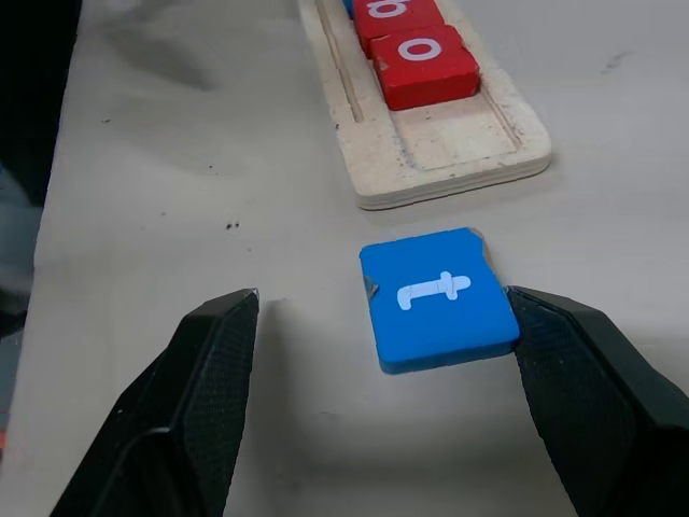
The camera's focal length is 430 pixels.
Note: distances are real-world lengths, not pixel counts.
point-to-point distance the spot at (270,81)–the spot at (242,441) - 129 mm
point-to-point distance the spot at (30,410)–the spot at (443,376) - 98 mm
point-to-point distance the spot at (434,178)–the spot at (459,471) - 75 mm
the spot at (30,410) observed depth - 101 mm
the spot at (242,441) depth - 94 mm
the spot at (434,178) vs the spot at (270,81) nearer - The spot at (434,178)
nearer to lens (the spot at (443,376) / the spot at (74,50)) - The spot at (443,376)
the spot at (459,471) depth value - 88 mm
